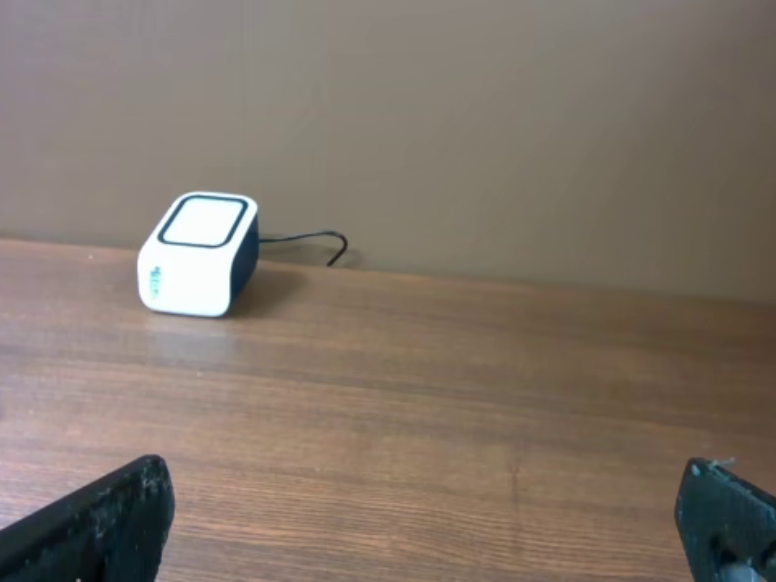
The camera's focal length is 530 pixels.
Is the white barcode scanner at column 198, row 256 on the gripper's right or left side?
left
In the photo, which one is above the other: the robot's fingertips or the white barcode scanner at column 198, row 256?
the white barcode scanner at column 198, row 256
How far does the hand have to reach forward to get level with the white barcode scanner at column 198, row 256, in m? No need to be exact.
0.38
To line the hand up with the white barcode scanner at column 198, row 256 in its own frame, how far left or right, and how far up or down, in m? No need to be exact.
left by 0.21, then down by 0.10
